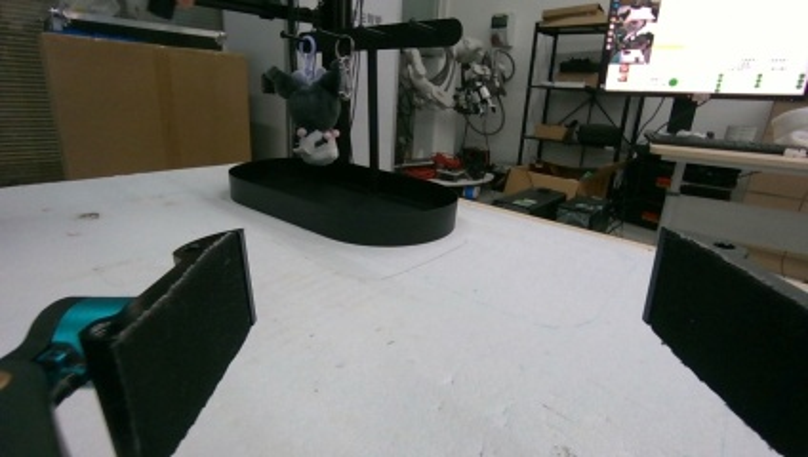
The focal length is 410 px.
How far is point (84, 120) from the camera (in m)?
1.585
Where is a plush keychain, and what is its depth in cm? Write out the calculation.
Location: (309, 88)
Endpoints: (305, 37), (305, 160)
Apparent size = 160 − 37 = 123 px
Physical size ≈ 14.9 cm
Distance = focal length × physical size ÷ apparent size = 410 × 14.9 ÷ 123 = 49.7 cm
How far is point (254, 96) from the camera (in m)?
2.408
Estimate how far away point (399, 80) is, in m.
2.773
